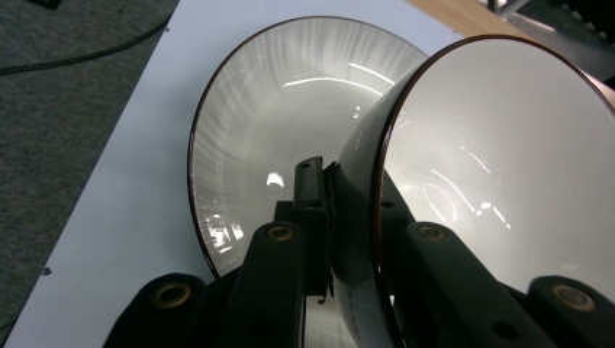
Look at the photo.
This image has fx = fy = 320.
What's the camera depth reading for the plate @ <238, 123>?
Somewhere near 0.148 m.

From the camera, how far is the bowl @ <501, 158>?
It's roughly 0.162 m from the lens.

Compute the depth of the spot at pixel <80, 86> in camera coordinates.
Somewhere near 0.721 m.

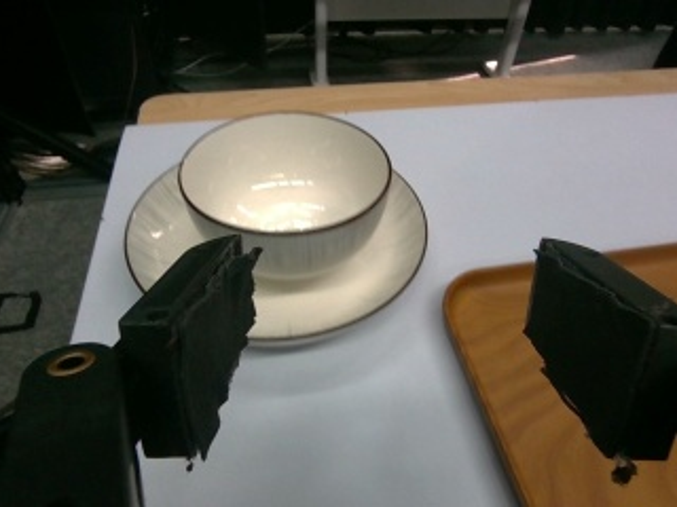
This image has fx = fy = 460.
What's the camera depth reading for the bowl @ <286, 186>?
Somewhere near 0.309 m.

From the camera, how far is the spot at pixel <464, 224>?
It's roughly 0.330 m from the lens.

Compute the depth of the spot at pixel <546, 339> in camera coordinates.
Somewhere near 0.093 m.

